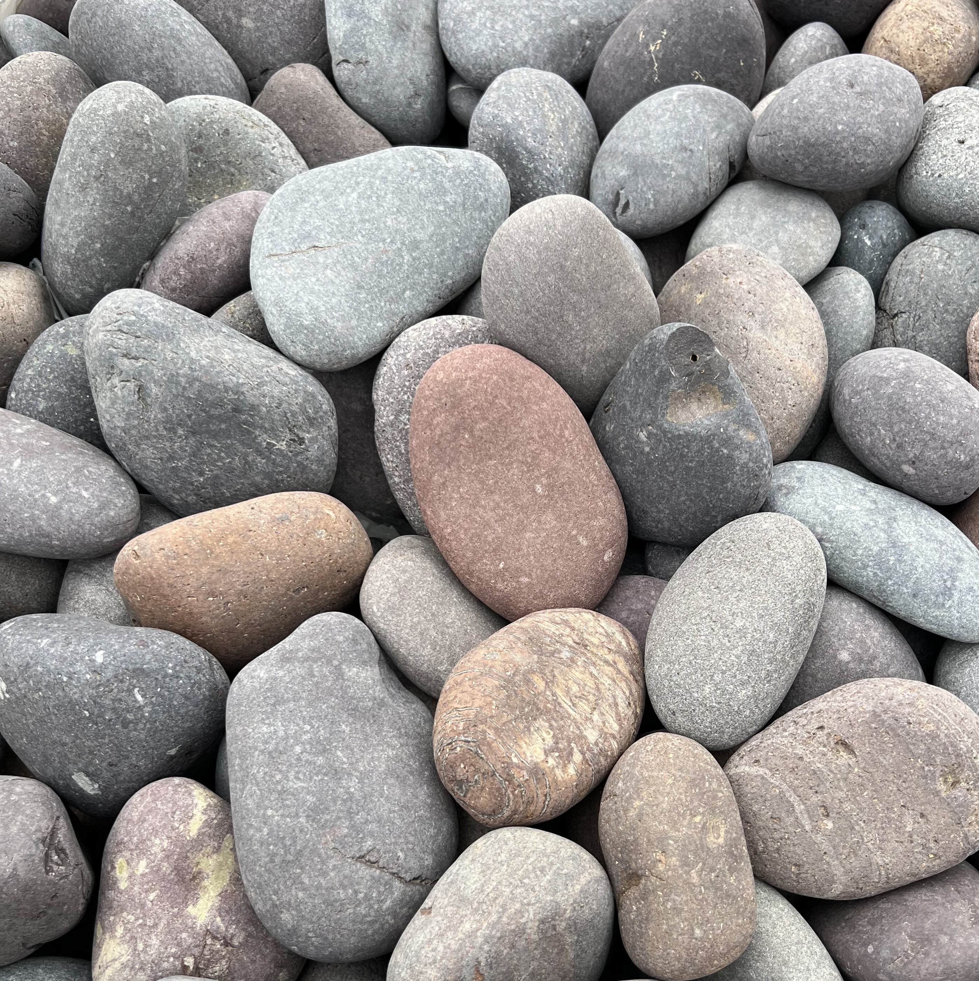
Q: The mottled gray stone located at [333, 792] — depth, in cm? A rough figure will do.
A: approximately 30 cm
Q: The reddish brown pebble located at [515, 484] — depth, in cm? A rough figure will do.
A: approximately 34 cm
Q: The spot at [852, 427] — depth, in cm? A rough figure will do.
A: approximately 36 cm
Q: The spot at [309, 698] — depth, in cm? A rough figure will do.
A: approximately 31 cm
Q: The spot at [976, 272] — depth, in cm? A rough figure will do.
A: approximately 39 cm
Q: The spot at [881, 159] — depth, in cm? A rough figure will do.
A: approximately 39 cm
